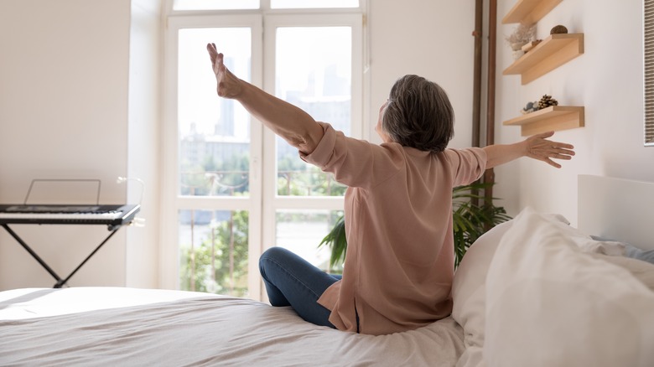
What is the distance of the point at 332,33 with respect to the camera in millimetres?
3674

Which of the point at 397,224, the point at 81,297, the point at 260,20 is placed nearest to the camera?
the point at 397,224

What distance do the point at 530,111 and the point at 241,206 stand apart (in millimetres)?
2091

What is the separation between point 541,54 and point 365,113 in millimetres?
1425

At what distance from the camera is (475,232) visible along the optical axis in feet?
9.13

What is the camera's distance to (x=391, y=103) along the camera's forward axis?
1.54 m

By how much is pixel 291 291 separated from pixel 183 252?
238cm

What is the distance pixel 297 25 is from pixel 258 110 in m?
2.61

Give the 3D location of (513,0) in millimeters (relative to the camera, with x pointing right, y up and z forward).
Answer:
(1057, 1038, 2975)

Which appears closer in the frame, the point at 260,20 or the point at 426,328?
the point at 426,328

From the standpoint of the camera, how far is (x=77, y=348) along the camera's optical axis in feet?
4.39

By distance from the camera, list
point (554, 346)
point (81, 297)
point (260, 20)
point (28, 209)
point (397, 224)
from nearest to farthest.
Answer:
1. point (554, 346)
2. point (397, 224)
3. point (81, 297)
4. point (28, 209)
5. point (260, 20)

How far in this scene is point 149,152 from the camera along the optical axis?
11.9ft

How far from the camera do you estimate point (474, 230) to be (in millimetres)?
2748

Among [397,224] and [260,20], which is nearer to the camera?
[397,224]

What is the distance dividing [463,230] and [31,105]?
109 inches

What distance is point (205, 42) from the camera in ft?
12.5

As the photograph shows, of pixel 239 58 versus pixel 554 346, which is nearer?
pixel 554 346

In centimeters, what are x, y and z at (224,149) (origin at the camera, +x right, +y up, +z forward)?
(-74, 24, 377)

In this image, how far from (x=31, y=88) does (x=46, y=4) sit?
54 cm

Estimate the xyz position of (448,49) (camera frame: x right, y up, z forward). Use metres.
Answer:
(0.80, 0.88, 3.45)

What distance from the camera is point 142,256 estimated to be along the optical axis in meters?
3.58

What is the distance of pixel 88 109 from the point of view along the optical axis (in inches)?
132
